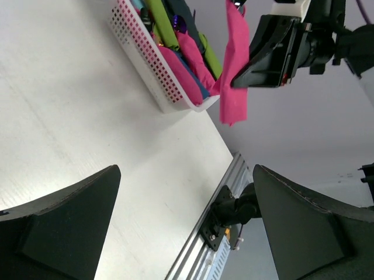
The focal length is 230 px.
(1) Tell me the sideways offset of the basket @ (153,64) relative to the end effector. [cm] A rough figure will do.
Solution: 8 cm left
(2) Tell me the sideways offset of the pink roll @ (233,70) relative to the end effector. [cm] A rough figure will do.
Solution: 7 cm right
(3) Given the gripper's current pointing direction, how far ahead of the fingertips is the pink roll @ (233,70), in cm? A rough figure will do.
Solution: 21 cm
